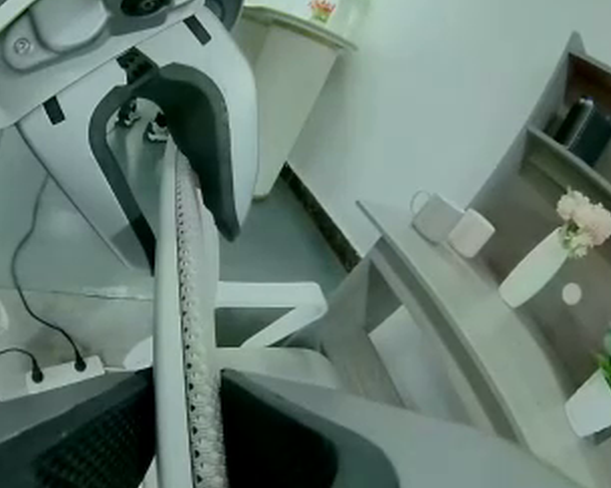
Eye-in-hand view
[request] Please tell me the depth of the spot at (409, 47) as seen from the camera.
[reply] About 111.2 cm.
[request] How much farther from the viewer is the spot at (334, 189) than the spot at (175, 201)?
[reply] About 128.3 cm.
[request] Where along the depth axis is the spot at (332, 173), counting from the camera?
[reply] About 142.5 cm.
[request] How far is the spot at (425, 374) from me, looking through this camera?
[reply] About 91.4 cm.
